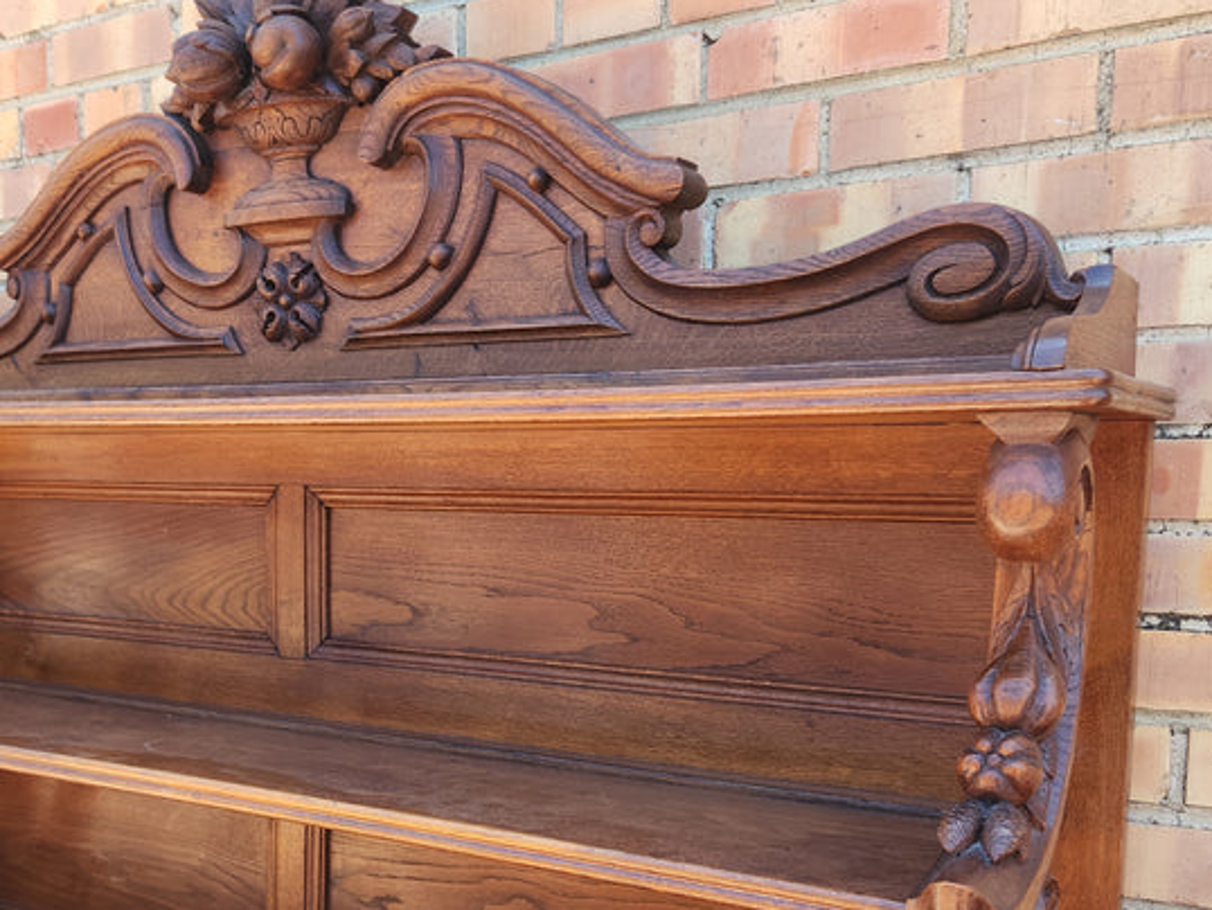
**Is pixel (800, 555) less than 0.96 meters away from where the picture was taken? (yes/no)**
No

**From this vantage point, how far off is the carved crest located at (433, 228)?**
About 1.63 meters

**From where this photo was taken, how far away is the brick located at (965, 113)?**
About 1.50 meters

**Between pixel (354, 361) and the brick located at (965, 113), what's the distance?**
About 0.50 meters

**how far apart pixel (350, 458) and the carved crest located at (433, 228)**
About 0.20 meters

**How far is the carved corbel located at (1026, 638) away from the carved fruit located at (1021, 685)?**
About 0.03 meters

